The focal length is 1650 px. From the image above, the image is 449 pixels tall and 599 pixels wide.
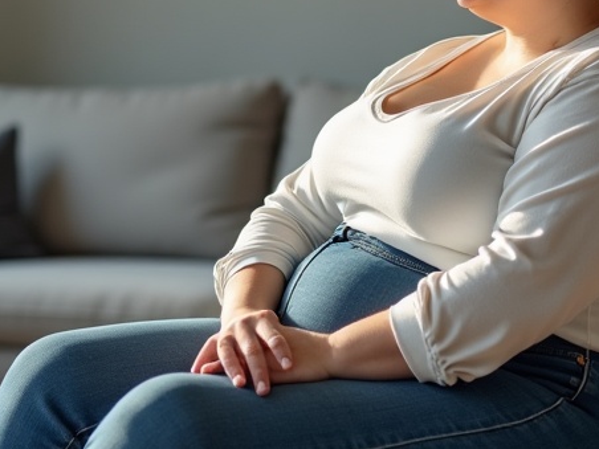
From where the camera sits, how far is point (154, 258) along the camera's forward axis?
4149 millimetres

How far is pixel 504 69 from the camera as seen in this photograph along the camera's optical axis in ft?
6.11

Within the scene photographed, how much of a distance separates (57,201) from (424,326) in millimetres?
2770

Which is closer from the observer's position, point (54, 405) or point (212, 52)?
point (54, 405)

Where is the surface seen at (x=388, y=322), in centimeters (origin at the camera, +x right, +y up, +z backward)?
(9, -10, -165)

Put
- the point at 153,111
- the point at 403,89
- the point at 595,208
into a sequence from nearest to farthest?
the point at 595,208
the point at 403,89
the point at 153,111

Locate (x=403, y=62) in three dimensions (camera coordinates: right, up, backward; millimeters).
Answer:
(127, 197, -2014)

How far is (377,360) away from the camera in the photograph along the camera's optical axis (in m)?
1.64

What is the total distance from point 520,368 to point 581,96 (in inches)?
11.1

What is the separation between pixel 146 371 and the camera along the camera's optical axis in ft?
5.80

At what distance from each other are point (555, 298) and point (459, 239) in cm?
16

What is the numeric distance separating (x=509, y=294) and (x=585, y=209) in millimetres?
109

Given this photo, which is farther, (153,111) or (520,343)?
(153,111)

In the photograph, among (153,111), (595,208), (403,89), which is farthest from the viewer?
(153,111)

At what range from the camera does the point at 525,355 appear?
1.69 meters

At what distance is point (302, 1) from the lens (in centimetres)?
464

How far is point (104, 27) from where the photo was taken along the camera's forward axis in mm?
4894

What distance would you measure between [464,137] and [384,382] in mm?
277

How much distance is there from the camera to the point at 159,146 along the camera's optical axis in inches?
166

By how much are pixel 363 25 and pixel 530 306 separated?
305cm

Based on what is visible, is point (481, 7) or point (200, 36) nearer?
point (481, 7)

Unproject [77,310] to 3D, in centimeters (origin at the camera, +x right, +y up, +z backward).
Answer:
(-49, -19, -360)

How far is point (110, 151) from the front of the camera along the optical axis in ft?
14.0
